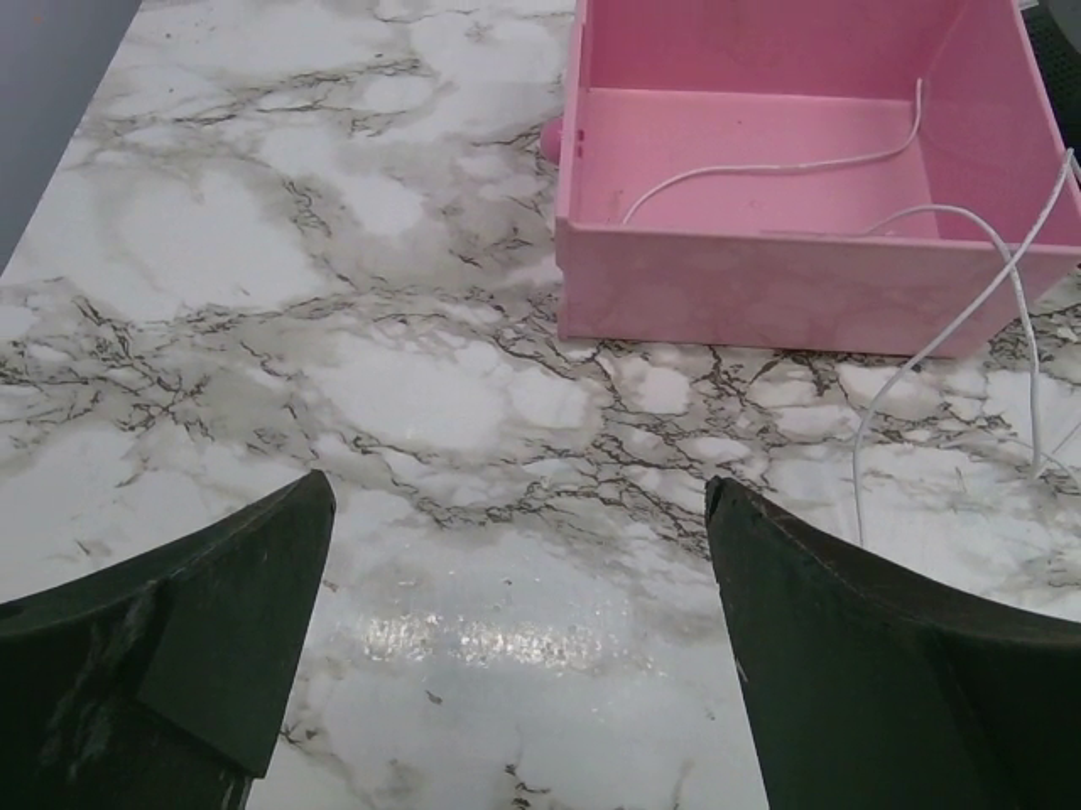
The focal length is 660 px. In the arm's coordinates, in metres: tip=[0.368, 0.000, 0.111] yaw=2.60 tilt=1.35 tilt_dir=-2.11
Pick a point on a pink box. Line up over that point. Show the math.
Pink box: at (794, 203)
Going straight down, the gripper lands at: (528, 589)
Error right in the picture ≈ 0.119 m
Error up in the picture ≈ 0.167 m
Picture right, in the arm's axes = (cos(yaw), sin(yaw)) = (cos(2.60), sin(2.60)) = (-0.857, 0.516)
Picture up, in the arm's axes = (-sin(yaw), cos(yaw)) = (-0.516, -0.857)
Move = error right × picture right + error up × picture up = 0.119 × (-0.857, 0.516) + 0.167 × (-0.516, -0.857) = (-0.188, -0.082) m
Goal = tip + move = (0.368, 0.000) + (-0.188, -0.082) = (0.180, -0.082) m
Distance to move = √((-0.188)² + (-0.082)²) = 0.205 m
Lined up before moving (within 0.02 m)? 0.205 ≥ 0.02, so no
